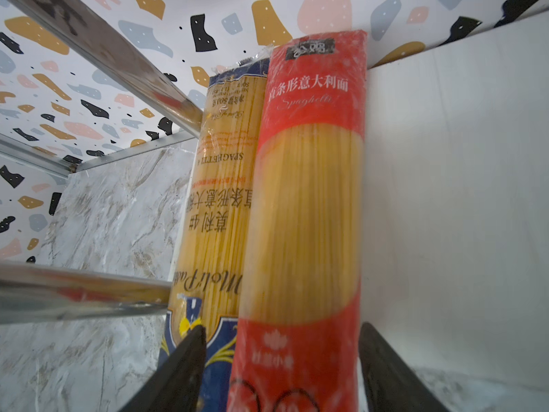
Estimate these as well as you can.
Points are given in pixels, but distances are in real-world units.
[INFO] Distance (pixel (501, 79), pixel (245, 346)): 20.3 centimeters
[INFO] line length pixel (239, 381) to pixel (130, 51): 22.3 centimeters
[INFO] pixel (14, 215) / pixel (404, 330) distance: 77.7 centimeters
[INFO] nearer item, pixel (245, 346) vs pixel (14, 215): pixel (245, 346)
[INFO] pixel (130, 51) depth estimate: 18.2 centimeters
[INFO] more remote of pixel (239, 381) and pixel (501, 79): pixel (501, 79)
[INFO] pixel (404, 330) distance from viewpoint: 12.3 centimeters
